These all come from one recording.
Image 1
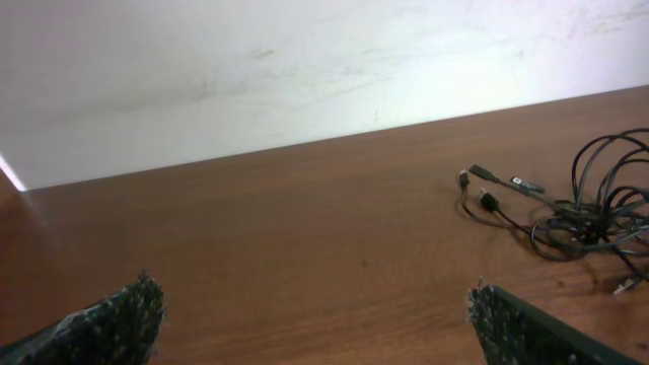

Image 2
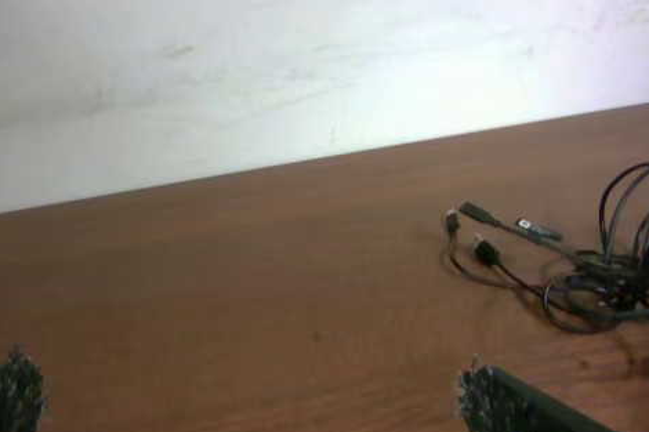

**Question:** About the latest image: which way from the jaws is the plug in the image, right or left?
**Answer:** right

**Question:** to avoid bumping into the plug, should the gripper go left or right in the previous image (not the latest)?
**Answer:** left

